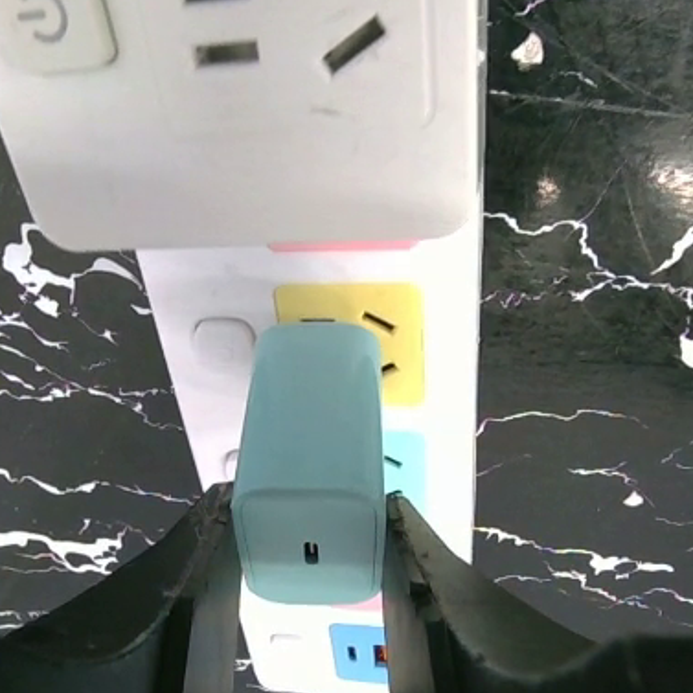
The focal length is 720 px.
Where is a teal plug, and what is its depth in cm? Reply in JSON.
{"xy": [313, 447], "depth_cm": 12.6}
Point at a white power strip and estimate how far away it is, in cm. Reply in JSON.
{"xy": [442, 423], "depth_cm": 17.7}
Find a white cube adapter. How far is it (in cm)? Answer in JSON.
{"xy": [232, 90], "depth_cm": 8.0}
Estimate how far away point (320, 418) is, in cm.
13.0
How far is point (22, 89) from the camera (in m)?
0.084
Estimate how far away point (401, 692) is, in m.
0.126
